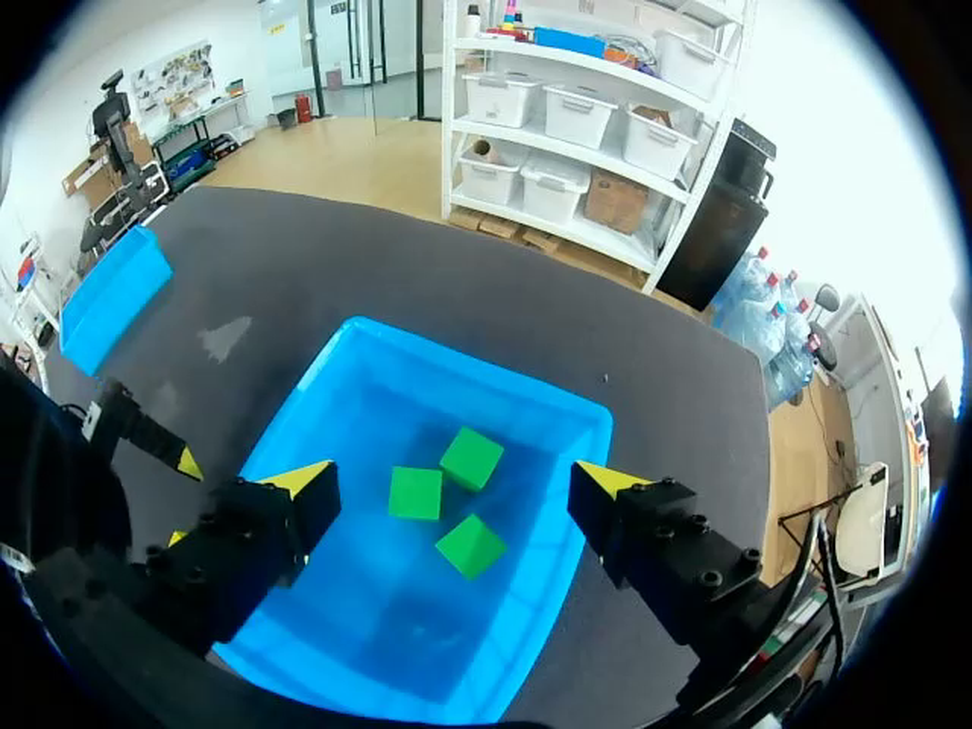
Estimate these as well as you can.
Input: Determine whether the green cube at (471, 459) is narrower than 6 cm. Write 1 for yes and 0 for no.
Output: 1
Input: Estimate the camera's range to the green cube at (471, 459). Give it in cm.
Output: 18.3 cm
